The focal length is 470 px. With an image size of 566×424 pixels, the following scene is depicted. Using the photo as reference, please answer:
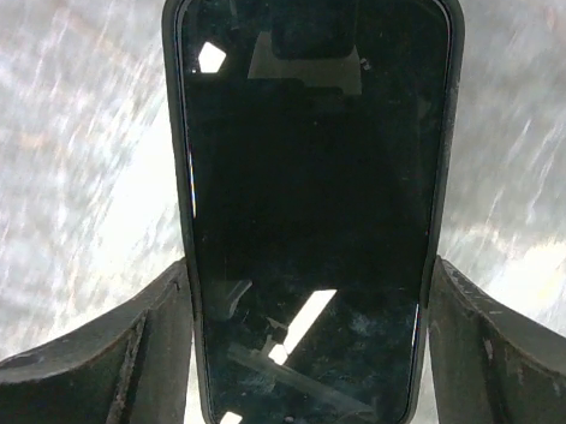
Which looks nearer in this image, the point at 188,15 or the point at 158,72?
the point at 188,15

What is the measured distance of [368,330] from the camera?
0.145 metres

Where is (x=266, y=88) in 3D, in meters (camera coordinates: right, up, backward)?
(-0.004, 0.031, -0.119)

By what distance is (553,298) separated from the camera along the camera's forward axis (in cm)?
16.2

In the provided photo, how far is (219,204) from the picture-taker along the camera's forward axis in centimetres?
13.1

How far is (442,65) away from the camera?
4.64 inches

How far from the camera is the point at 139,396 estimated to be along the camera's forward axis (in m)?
0.097

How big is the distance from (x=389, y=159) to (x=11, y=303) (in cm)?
13.8

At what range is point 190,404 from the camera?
0.185m

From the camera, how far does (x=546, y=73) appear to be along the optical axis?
13.2cm

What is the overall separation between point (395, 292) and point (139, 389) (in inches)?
3.05

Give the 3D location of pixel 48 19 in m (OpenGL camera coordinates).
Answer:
(-0.063, 0.052, -0.133)

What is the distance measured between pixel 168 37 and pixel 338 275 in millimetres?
78

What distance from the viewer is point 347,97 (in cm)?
12.0

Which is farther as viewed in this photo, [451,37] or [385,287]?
[385,287]

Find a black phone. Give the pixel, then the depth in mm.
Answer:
(310, 187), 129 mm

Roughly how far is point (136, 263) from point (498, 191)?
0.399 ft

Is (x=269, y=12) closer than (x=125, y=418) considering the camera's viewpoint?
No
